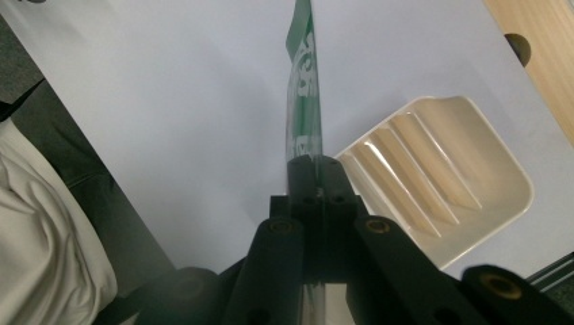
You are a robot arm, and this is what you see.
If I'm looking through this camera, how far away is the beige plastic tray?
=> 336 mm
